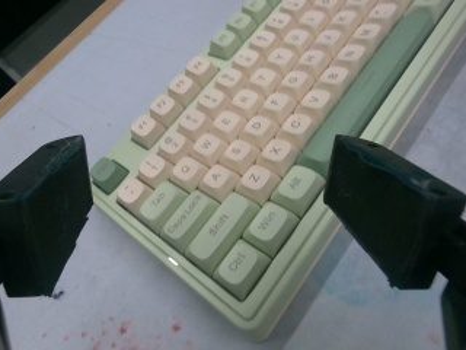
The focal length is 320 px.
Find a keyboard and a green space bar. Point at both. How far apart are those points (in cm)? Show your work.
Keyboard: pixel (315, 69), depth: about 18.5 cm
Green space bar: pixel (356, 108), depth: about 16.1 cm
Gap across the image: about 3.0 cm
Depth gap = 18.5 - 16.1 = 2.4 cm
Total distance = sqrt(gap across the image^2 + depth gap^2) = sqrt(3.0^2 + 2.4^2) = 3.8 cm
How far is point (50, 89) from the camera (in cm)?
36.5
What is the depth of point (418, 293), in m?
0.133
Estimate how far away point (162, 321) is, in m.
0.168
